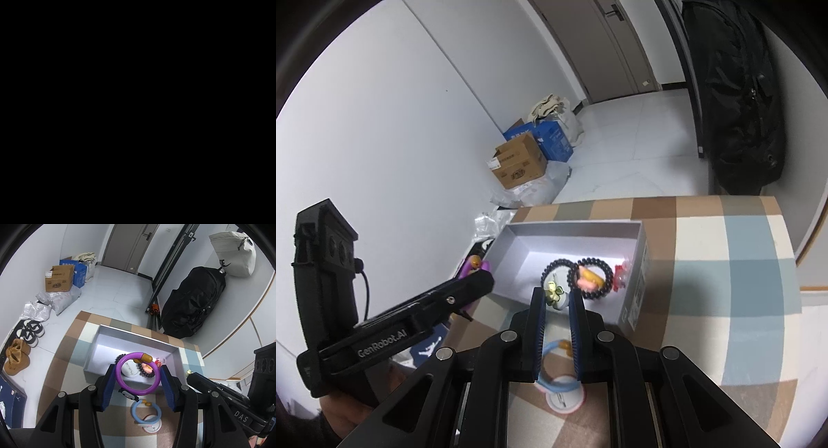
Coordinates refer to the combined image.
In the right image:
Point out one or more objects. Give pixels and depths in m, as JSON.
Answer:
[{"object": "small green-and-white flower charm", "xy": [552, 291], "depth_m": 0.118}]

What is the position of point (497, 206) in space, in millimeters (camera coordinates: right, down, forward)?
(-355, -196, 1220)

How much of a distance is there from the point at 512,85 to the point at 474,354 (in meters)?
1.72

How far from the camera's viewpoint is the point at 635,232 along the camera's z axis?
0.19 m

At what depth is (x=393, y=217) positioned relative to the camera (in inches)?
29.45

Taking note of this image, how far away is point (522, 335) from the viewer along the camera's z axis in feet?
0.27

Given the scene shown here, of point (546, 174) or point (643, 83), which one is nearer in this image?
point (546, 174)

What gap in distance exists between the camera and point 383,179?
2.249 feet

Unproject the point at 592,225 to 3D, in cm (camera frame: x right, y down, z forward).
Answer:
(3.4, -1.4, 21.2)

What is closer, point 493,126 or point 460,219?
point 460,219

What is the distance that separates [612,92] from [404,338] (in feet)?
8.45

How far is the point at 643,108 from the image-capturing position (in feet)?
4.89

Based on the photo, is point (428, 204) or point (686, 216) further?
point (428, 204)

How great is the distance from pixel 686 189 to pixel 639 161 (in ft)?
1.15

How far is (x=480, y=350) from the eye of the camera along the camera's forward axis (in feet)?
0.22

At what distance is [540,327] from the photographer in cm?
8.7

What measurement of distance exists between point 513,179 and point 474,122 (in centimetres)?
44.0

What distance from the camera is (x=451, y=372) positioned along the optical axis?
57mm
